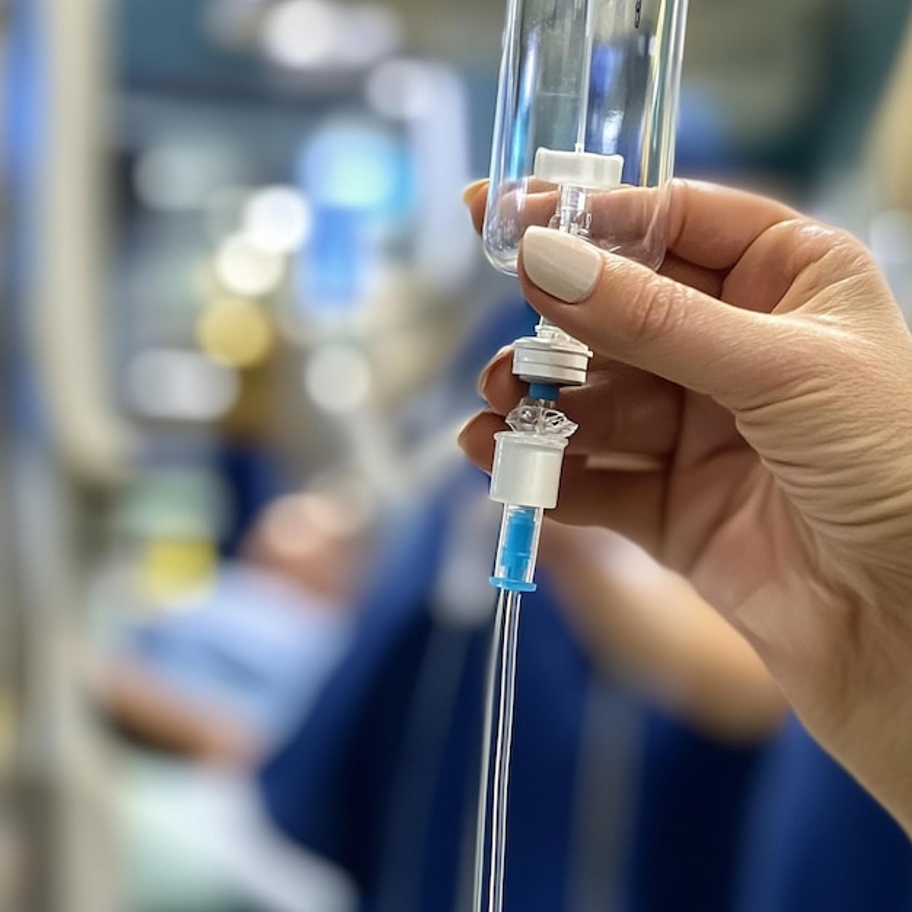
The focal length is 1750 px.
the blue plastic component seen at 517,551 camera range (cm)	37.0
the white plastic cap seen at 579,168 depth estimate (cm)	35.4
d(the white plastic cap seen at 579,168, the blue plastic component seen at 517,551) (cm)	8.1
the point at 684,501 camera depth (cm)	45.3
